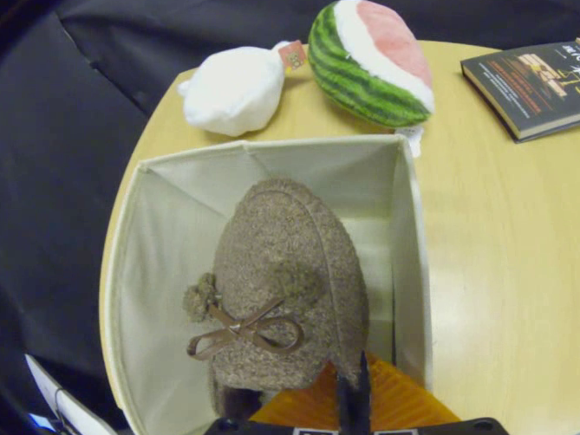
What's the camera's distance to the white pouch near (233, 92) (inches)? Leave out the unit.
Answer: 12.2
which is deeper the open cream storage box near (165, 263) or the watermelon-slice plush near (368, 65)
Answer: watermelon-slice plush
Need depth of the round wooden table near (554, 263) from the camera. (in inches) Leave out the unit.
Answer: 7.8
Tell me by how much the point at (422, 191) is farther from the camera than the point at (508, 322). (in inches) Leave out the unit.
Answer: 3.7
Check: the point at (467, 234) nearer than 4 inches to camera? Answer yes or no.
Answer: No
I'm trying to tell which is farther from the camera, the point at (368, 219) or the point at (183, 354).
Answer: point at (368, 219)
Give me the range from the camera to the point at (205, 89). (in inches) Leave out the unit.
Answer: 12.7
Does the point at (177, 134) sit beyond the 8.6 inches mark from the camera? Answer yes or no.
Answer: Yes
